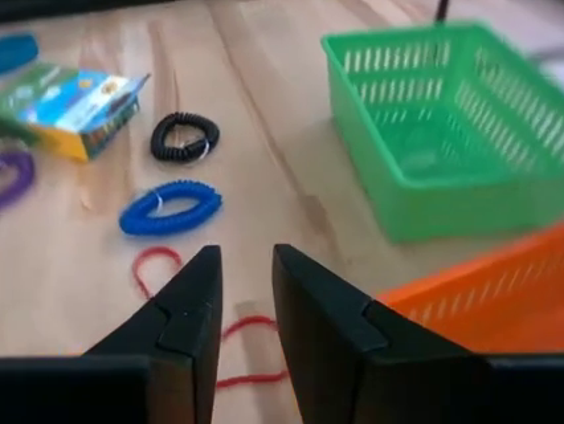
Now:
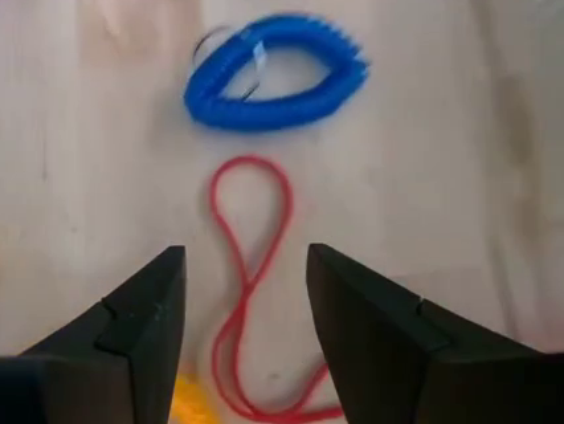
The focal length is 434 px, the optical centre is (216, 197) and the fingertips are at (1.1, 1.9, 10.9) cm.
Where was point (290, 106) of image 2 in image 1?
[181, 217]
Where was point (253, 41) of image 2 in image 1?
[158, 195]
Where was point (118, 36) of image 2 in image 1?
[89, 207]
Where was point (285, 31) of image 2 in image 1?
[175, 189]
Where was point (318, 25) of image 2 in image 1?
[192, 182]
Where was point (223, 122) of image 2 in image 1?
[142, 231]
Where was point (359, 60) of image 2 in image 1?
[216, 193]
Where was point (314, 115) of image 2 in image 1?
[194, 221]
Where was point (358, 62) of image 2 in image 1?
[216, 195]
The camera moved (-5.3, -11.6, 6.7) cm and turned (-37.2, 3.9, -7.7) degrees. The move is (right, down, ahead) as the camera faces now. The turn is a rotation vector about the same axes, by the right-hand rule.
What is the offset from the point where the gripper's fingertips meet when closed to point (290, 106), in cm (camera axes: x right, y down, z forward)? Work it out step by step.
Match in image 1: (181, 217)
Lens distortion: small
With the camera's turn undone = (181, 217) rotated by (37.2, -3.9, 7.7) degrees = (159, -112)
Shift in y = -112 − 106 = -218 px
Pixels from centre = -112 − 197 = -309 px
Depth = (focal length × move down − pixels from centre × move ahead) ÷ shift = (434 × (-11.6) − (-309) × 6.7) ÷ (-218) = (-5034.4 − (-2070.3)) ÷ (-218) = -2964.1 ÷ (-218) = 13.6 cm
Right of the camera = (x − centre x) × depth ÷ focal length = (290 − 216) × 13.6 ÷ 434 = 2.3 cm
Down from the camera = (y − centre y) × depth ÷ focal length = (106 − 197) × 13.6 ÷ 434 = -2.9 cm
From the fingertips = (right, down, depth) − fingertips = (2.3, -2.9, 13.6) − (1.1, 1.9, 10.9) = (1.2, -4.8, 2.7) cm
Between the fingers? no
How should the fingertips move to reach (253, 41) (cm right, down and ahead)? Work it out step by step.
Match in image 1: (158, 195)
Lens distortion: small
With the camera's turn undone = (158, 195) rotated by (37.2, -3.9, 7.7) degrees = (131, -151)
Shift in y = -151 − 41 = -192 px
Pixels from centre = -151 − 197 = -348 px
Depth = (focal length × move down − pixels from centre × move ahead) ÷ shift = (434 × (-11.6) − (-348) × 6.7) ÷ (-192) = (-5034.4 − (-2331.6)) ÷ (-192) = -2702.8 ÷ (-192) = 14.1 cm
Right of the camera = (x − centre x) × depth ÷ focal length = (253 − 216) × 14.1 ÷ 434 = 1.2 cm
Down from the camera = (y − centre y) × depth ÷ focal length = (41 − 197) × 14.1 ÷ 434 = -5.1 cm
From the fingertips = (right, down, depth) − fingertips = (1.2, -5.1, 14.1) − (1.1, 1.9, 10.9) = (0.1, -7.0, 3.2) cm
Between the fingers? no
